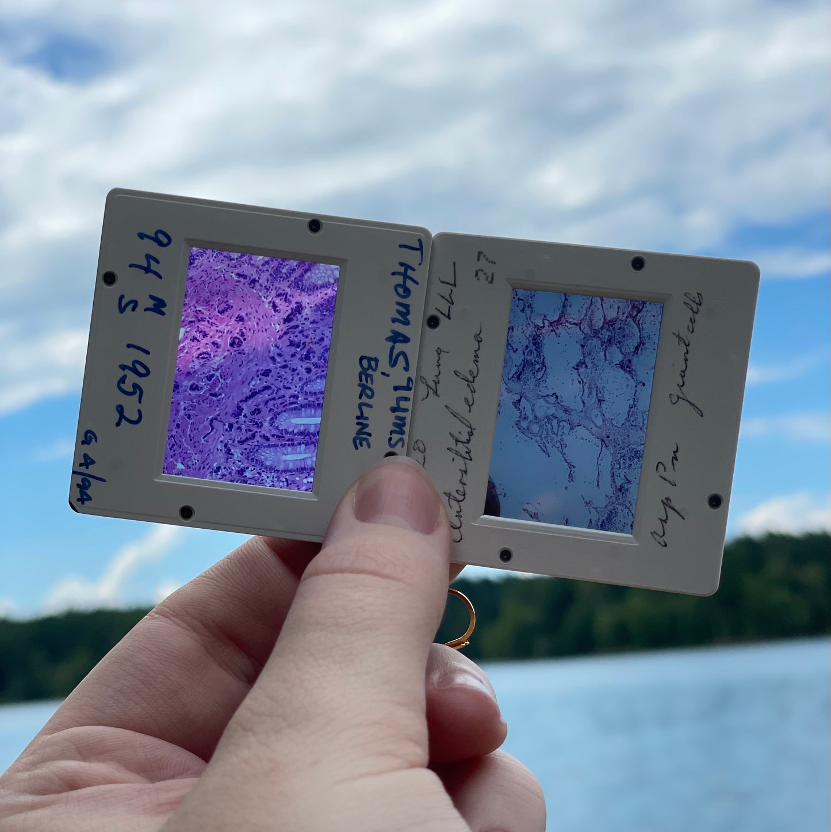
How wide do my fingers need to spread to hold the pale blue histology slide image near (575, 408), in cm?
2.2 cm
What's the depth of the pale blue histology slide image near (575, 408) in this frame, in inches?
7.3 in
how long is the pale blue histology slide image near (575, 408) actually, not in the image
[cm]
3.5 cm
